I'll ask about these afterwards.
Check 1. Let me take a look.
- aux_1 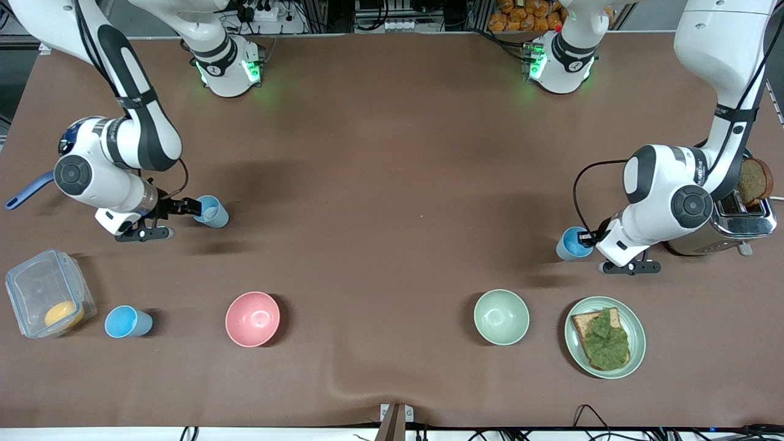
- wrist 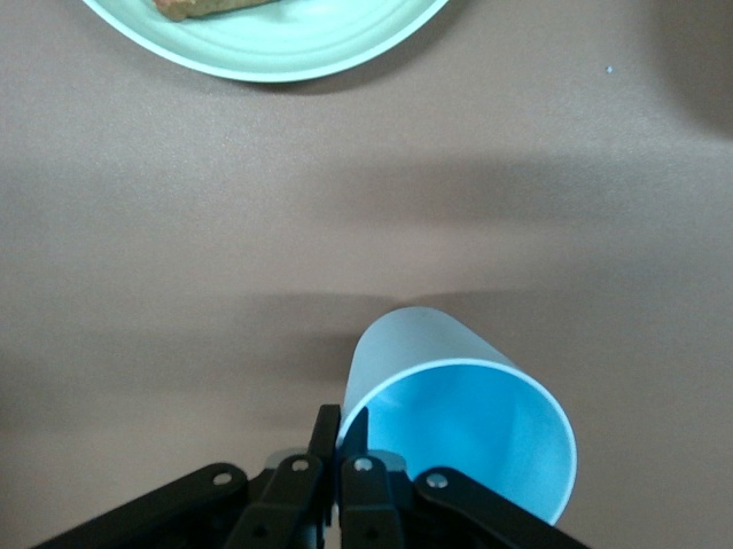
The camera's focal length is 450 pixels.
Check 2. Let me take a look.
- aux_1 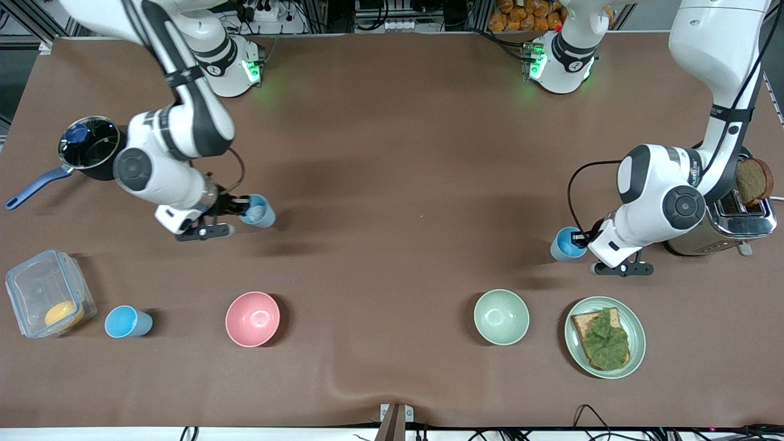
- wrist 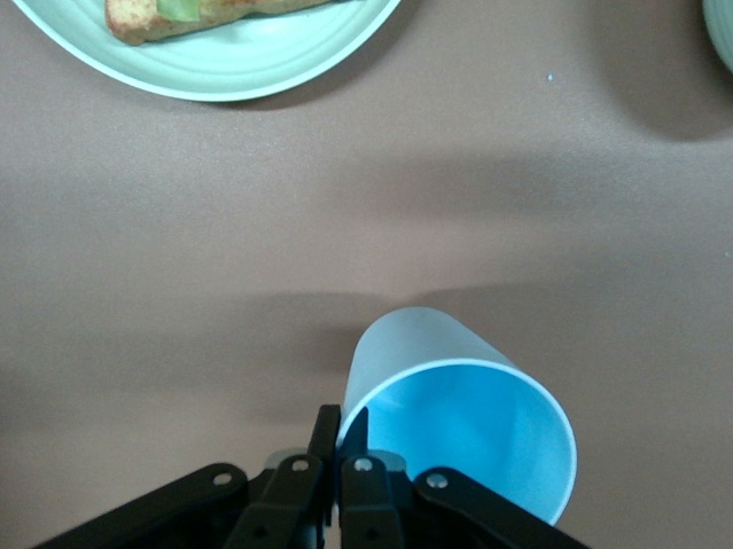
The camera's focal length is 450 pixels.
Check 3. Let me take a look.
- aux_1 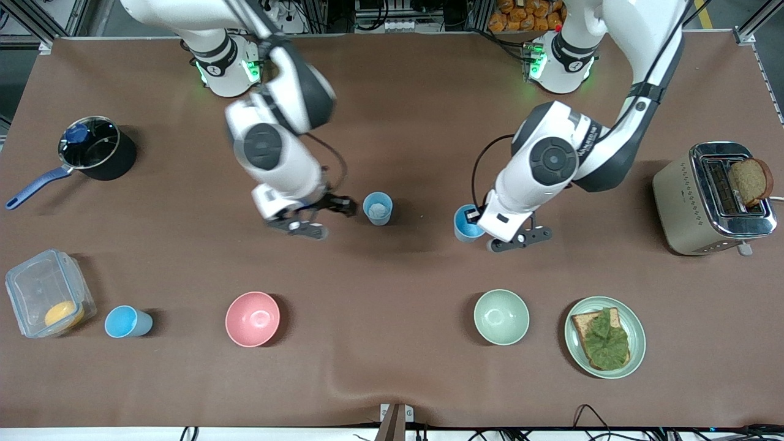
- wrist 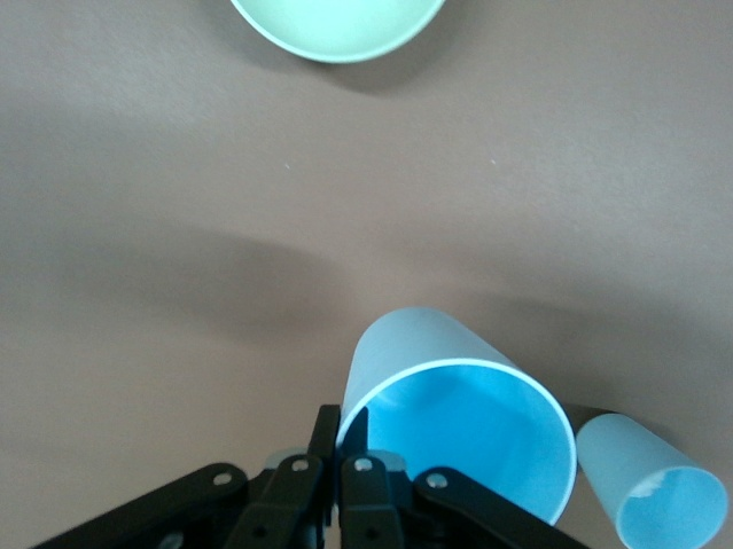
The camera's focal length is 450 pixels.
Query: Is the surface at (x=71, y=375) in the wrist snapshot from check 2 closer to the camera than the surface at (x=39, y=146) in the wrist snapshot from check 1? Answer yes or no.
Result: No
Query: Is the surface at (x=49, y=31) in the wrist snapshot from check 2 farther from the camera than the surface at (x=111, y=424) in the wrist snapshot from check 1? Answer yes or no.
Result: No
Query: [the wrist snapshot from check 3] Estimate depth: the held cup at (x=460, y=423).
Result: About 20.4 cm
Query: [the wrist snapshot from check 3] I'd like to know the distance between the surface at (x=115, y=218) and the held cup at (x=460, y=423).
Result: About 27.1 cm
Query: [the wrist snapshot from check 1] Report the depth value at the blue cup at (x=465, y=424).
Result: About 20.1 cm
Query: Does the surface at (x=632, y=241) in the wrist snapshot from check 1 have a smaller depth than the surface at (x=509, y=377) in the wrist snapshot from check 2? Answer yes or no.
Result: No
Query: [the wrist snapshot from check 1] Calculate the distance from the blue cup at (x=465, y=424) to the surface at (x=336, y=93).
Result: About 16.3 cm
